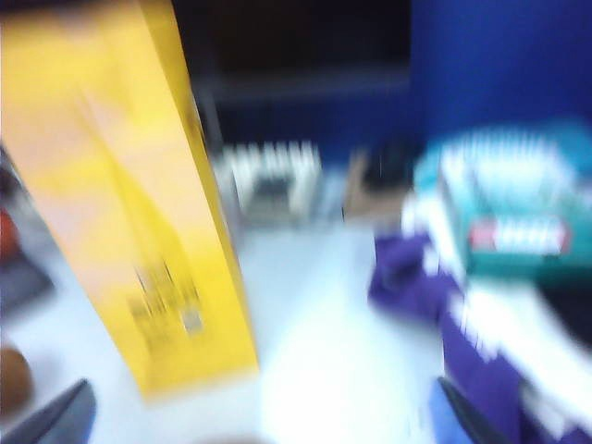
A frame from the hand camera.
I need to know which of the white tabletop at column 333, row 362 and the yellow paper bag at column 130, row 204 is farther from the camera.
The white tabletop
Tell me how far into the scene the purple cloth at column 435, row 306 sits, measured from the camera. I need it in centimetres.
32.4 cm
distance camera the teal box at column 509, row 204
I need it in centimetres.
33.8 cm
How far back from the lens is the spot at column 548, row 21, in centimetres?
53.3 cm
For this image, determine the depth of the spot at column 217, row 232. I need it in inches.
11.2 in
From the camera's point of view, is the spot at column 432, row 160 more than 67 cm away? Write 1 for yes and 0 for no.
0
